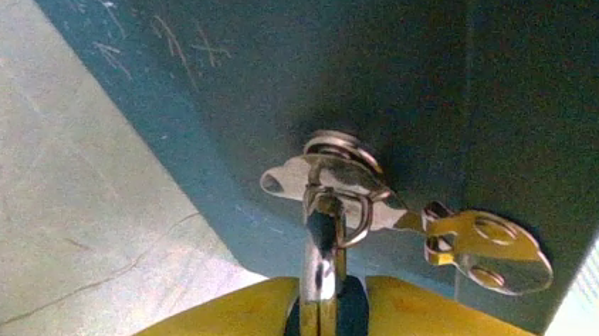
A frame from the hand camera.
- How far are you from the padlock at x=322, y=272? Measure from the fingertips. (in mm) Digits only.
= 29
